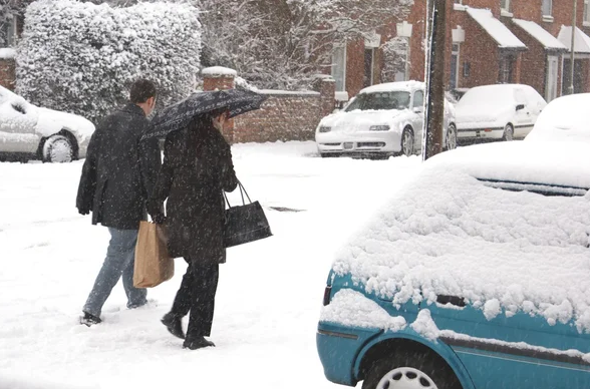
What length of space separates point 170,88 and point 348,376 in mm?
17662

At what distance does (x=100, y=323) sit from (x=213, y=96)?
6.57 feet

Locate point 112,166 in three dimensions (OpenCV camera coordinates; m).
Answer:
(-1.37, -0.21, 7.14)

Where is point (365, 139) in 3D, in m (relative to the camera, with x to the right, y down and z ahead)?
(1.49, -1.15, 20.06)

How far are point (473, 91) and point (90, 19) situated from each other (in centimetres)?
1122

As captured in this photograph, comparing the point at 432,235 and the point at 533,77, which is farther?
the point at 533,77

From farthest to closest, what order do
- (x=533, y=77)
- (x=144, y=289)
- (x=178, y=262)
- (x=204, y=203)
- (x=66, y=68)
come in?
(x=533, y=77), (x=66, y=68), (x=178, y=262), (x=144, y=289), (x=204, y=203)

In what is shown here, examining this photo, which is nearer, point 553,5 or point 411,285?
point 411,285

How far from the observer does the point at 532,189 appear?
4788 millimetres

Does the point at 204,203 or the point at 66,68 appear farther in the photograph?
the point at 66,68

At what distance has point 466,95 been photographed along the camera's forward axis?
26810 mm

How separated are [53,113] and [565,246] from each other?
1482cm

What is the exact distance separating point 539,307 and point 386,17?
23454 millimetres

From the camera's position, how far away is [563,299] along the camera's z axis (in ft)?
14.5

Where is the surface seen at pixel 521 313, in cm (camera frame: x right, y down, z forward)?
(107, 56, 450)

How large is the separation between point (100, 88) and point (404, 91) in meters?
6.80

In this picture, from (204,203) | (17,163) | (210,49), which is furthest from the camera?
(210,49)

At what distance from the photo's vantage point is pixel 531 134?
14716 millimetres

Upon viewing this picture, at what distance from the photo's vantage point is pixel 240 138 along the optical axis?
23800 mm

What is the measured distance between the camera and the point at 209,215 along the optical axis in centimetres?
646

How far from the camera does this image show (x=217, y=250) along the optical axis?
6.47 metres

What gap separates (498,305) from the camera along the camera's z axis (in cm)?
454

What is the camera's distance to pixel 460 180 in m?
4.96
